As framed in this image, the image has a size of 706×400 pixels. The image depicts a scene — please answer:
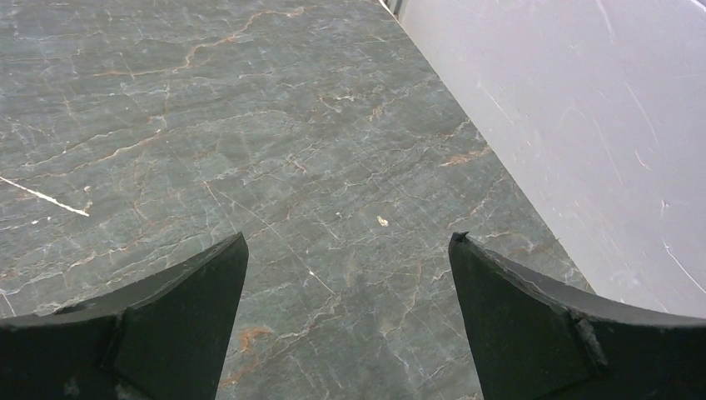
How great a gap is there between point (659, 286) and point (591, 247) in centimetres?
5.3

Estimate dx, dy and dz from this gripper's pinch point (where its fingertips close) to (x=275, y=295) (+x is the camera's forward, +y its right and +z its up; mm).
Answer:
(75, -45, -42)

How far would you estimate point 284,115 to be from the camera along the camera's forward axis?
0.327m

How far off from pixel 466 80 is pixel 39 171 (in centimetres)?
42.3

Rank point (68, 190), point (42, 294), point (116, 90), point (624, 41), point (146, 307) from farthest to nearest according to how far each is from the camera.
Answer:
point (116, 90) → point (624, 41) → point (68, 190) → point (42, 294) → point (146, 307)

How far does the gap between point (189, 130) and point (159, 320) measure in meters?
0.242

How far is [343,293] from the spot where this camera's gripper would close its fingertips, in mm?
95

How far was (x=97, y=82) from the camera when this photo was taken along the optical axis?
0.303 metres

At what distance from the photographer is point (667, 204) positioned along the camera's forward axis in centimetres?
26.3

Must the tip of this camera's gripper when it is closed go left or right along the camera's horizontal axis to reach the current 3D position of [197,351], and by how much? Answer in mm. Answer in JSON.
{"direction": "left", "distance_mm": 42}

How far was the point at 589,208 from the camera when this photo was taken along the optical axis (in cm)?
31.6

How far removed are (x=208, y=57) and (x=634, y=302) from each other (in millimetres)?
437

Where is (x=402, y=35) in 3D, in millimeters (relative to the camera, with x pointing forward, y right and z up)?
(469, 67, 217)

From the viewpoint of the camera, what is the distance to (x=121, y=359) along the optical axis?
0.069 m

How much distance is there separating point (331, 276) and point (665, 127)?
26.3 centimetres

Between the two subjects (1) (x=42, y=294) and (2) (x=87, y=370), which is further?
(1) (x=42, y=294)

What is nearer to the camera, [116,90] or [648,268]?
[648,268]

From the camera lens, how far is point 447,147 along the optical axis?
0.347 metres

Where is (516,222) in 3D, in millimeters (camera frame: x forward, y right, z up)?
(307, 141, -18)

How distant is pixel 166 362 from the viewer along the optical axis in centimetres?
8.5

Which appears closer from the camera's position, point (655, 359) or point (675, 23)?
point (655, 359)

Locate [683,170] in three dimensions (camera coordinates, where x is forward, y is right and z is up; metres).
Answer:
(0.252, 0.234, 0.022)

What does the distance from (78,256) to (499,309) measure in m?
0.234

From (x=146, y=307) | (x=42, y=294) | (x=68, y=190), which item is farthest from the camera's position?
(x=68, y=190)

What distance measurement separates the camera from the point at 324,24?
0.444m

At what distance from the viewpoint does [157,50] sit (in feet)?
1.135

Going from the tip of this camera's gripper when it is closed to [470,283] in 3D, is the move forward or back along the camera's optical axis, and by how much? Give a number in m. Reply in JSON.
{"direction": "back", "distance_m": 0.026}
